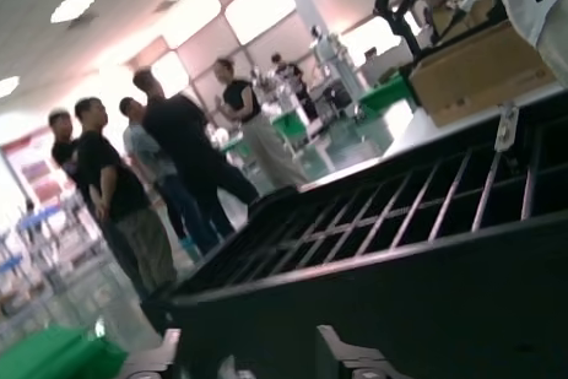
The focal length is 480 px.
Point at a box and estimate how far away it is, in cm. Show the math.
Position in the image: (488, 69)
Endpoints: (464, 40), (492, 104)
Size in the image = sqrt((492 - 464)^2 + (104 - 40)^2) = 70 px
Actual size: about 17.5 cm
Depth = focal length * actual size / size in the image = 480 * 17.5 / 70 = 120.0 cm
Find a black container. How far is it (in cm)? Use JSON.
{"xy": [455, 256], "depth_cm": 34.2}
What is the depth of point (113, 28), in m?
7.608
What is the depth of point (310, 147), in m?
6.389
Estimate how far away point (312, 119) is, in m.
6.803
